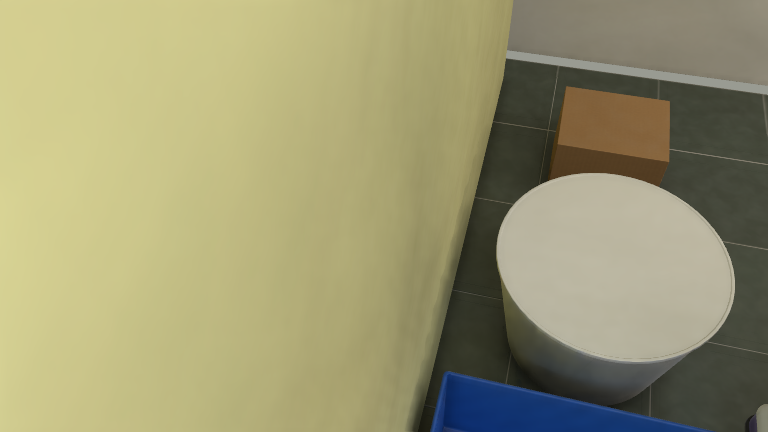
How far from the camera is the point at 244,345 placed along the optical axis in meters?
0.337

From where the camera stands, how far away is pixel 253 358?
35.3 centimetres

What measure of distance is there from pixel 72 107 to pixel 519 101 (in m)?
1.975

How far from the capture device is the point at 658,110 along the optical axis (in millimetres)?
1735

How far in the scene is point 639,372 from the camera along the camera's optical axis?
125.6 centimetres

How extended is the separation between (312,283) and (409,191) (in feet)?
1.074

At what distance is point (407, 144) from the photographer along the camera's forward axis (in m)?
0.682

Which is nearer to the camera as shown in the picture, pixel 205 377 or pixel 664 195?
pixel 205 377

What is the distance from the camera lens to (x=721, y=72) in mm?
2085

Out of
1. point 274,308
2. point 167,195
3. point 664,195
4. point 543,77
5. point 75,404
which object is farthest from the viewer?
point 543,77

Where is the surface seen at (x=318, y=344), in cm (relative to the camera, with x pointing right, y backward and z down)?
(-4.5, -48.0, 8.9)

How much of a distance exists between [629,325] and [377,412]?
24.25 inches

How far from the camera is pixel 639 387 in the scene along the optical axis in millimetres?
1368

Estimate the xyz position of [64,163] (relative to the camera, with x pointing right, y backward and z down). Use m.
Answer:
(-0.083, -0.181, -0.014)

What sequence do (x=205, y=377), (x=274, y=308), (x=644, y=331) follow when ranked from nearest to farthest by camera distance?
(x=205, y=377), (x=274, y=308), (x=644, y=331)

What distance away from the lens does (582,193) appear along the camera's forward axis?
56.67 inches

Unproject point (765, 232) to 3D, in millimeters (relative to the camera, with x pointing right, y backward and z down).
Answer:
(955, -1733, 41)

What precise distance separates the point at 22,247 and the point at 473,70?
42.39 inches

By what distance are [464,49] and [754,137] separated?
1319 mm

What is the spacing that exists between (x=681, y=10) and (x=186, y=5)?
6.670ft

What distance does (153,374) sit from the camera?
0.822 feet

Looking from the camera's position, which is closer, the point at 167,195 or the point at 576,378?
the point at 167,195
